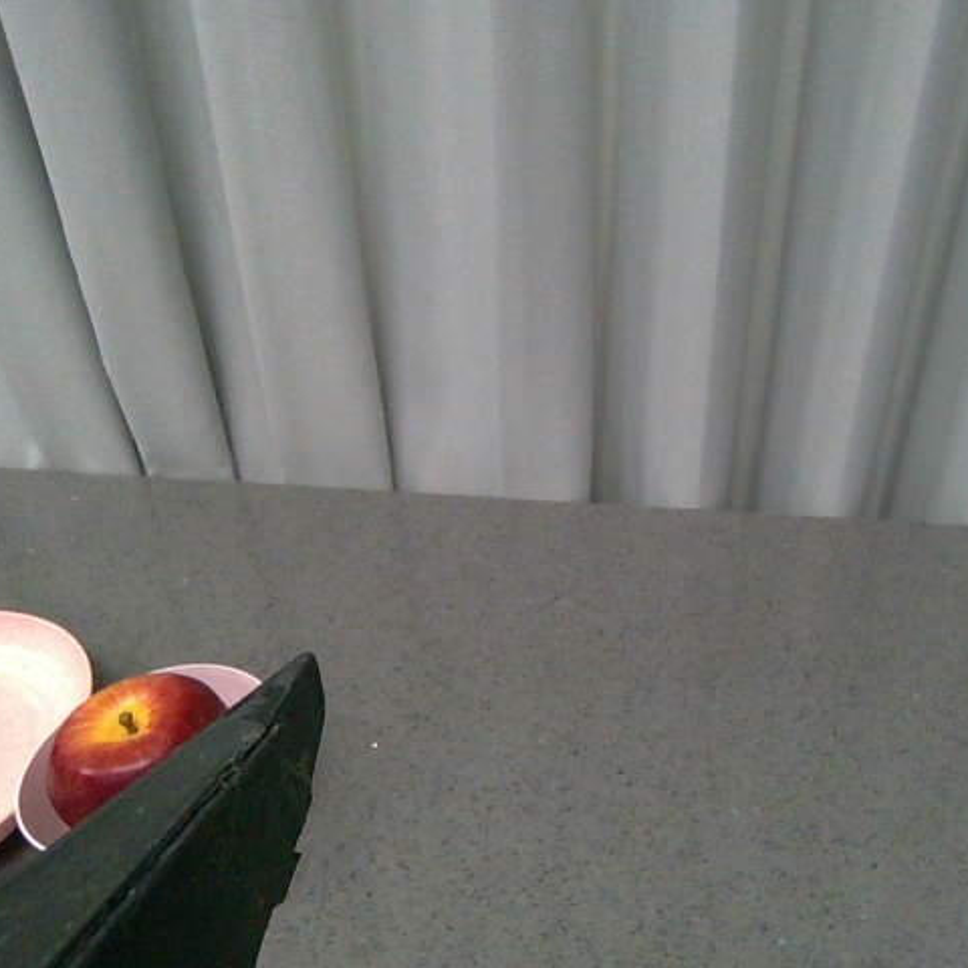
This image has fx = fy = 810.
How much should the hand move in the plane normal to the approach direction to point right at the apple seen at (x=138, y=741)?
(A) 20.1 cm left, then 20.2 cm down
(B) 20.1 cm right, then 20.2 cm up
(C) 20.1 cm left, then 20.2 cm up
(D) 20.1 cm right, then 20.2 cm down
A
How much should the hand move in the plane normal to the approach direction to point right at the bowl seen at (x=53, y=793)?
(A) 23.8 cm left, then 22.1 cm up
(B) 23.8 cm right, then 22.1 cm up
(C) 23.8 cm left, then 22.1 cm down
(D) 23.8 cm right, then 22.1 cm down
C
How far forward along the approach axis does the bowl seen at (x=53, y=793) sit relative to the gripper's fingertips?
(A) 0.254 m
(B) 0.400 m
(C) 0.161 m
C
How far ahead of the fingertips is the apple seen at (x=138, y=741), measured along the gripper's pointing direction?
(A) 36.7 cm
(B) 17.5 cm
B
